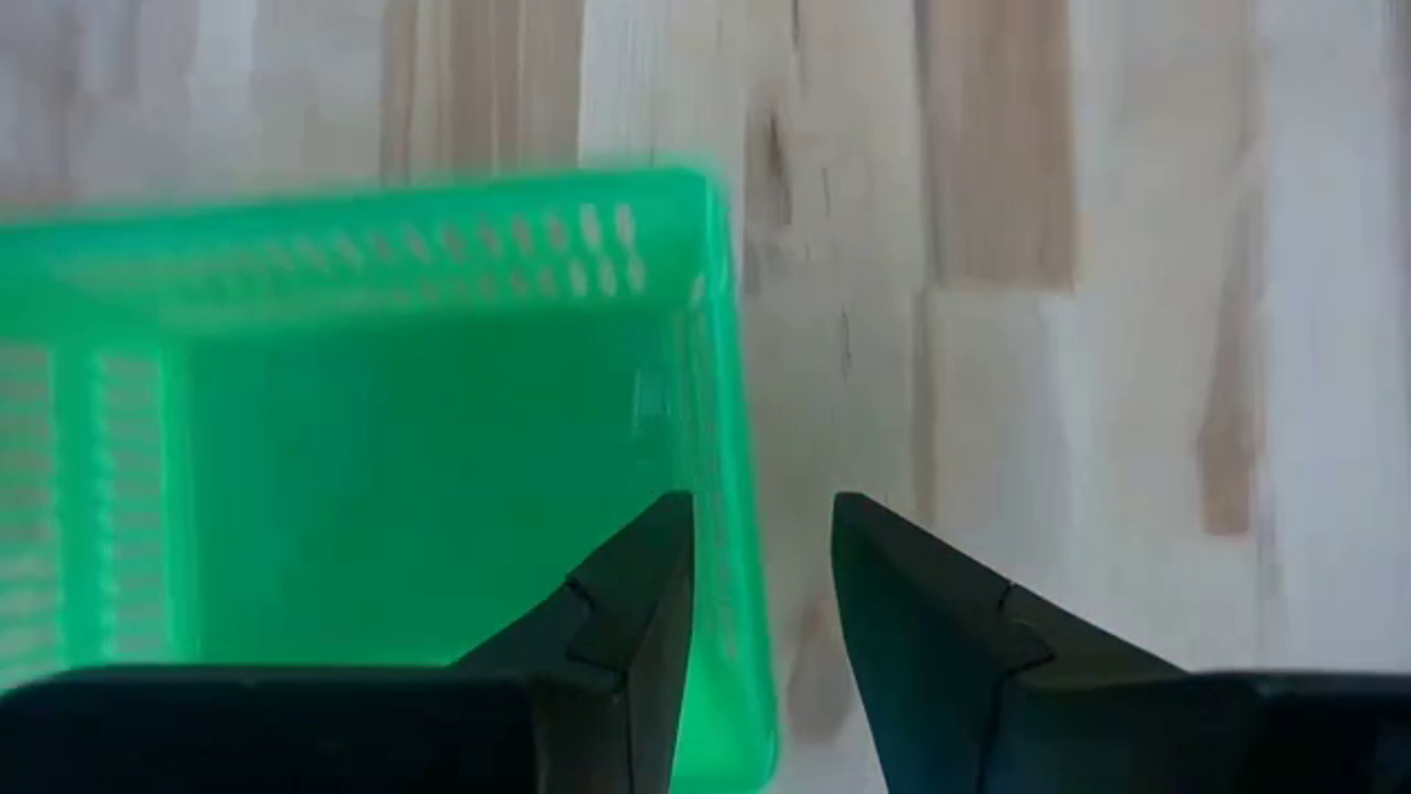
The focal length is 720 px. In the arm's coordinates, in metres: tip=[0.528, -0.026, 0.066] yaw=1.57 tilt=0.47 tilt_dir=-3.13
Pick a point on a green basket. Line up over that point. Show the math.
Green basket: at (360, 395)
Spot straight below the gripper: (767, 522)
Error right in the image: about -0.101 m
Error up in the image: about 0.030 m
Image right, in the arm's axes = (cos(yaw), sin(yaw)) = (cos(1.57), sin(1.57)) = (0.001, 1.000)
Image up, in the arm's axes = (-sin(yaw), cos(yaw)) = (-1.000, 0.001)
Move = error right * image right + error up * image up = -0.101 * (0.001, 1.000) + 0.030 * (-1.000, 0.001) = (-0.030, -0.101) m
Goal = tip + move = (0.528, -0.026) + (-0.030, -0.101) = (0.498, -0.127) m
Length of the move = sqrt((-0.030)^2 + (-0.101)^2) = 0.105 m
Lined up before the move (within 0.02 m)? 0.105 >= 0.02, so no
